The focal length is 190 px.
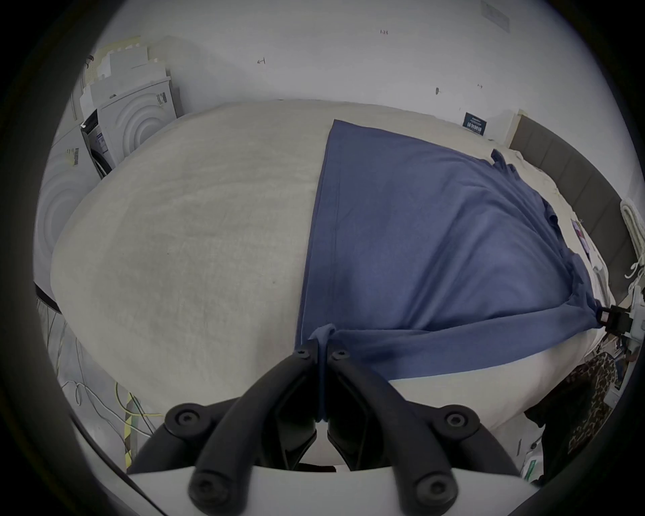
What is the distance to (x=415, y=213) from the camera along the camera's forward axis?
0.19 metres

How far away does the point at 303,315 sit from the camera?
0.13m

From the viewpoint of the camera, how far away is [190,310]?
12.2cm

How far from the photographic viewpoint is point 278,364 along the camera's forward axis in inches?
3.07

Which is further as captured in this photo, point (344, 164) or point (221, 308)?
point (344, 164)

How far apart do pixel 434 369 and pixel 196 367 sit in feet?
0.55

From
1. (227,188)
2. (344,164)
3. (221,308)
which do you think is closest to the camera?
(221,308)

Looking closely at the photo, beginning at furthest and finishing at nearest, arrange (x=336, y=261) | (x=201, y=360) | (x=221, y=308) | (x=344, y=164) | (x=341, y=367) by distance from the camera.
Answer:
(x=344, y=164) > (x=336, y=261) > (x=221, y=308) > (x=201, y=360) > (x=341, y=367)

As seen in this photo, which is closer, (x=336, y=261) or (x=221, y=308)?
(x=221, y=308)

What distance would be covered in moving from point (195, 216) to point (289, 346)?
175 millimetres

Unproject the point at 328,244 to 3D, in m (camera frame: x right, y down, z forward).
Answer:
(0.005, -0.012, 0.160)

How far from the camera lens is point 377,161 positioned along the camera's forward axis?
0.26m

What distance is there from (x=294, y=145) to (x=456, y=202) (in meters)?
0.27

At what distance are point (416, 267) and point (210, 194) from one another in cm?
24.7

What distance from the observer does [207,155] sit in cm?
28.2

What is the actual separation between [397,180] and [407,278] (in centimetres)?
15.0

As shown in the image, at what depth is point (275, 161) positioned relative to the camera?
0.25 metres

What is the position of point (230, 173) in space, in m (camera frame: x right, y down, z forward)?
(-0.133, -0.123, 0.236)

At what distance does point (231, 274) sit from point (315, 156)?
21.6 cm

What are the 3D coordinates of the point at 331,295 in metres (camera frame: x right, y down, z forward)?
(0.006, 0.026, 0.135)

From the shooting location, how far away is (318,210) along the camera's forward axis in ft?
0.61

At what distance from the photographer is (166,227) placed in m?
0.17

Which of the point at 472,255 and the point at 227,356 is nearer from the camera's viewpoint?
the point at 227,356
